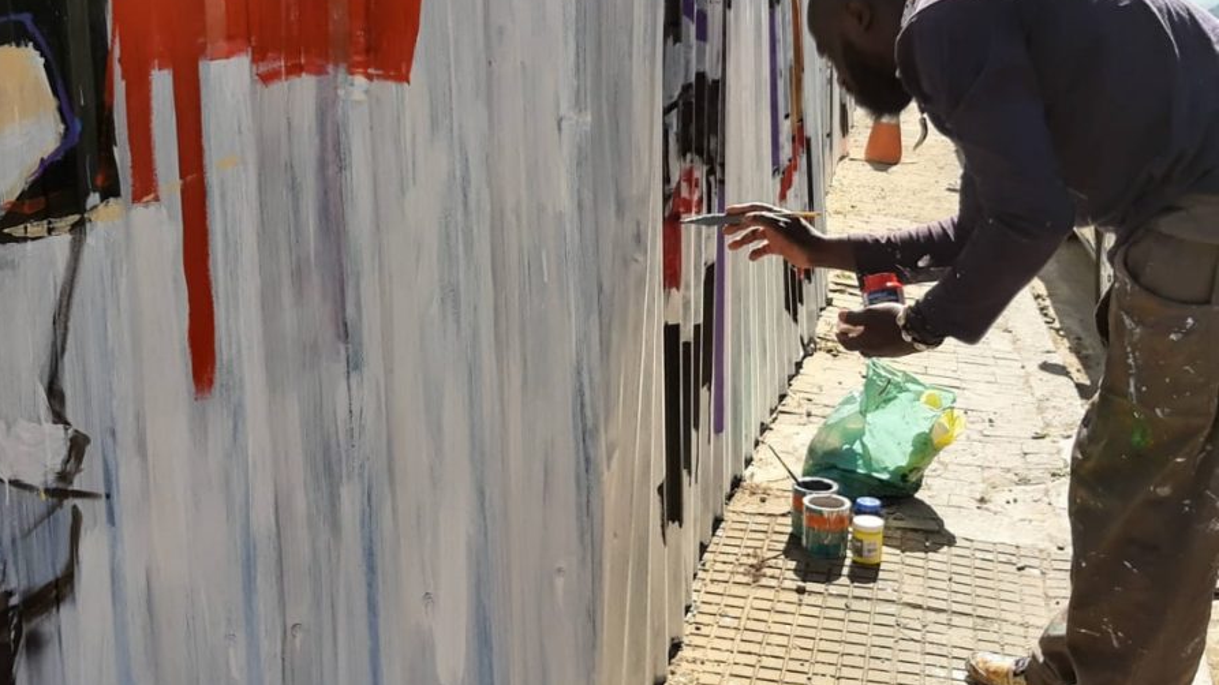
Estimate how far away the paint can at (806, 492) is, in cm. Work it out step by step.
Endpoints: (834, 481), (792, 537)
True span ≈ 20.6 cm
Span in pixels = √((834 − 792)² + (537 − 481)²) = 70 px
Focal length ≈ 1340 px
Depth = focal length × true span ÷ span in pixels = 1340 × 20.6 ÷ 70 = 394.3 cm
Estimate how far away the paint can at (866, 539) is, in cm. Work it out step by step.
Endpoints: (868, 514), (865, 570)
True span ≈ 15.5 cm
Span in pixels = √((868 − 865)² + (570 − 514)²) = 56 px
Depth = focal length × true span ÷ span in pixels = 1340 × 15.5 ÷ 56 = 370.9 cm
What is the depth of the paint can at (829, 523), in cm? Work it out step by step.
Endpoints: (827, 493), (827, 561)
True span ≈ 19.1 cm
Span in pixels = 561 − 493 = 68 px
Depth = focal length × true span ÷ span in pixels = 1340 × 19.1 ÷ 68 = 376.4 cm
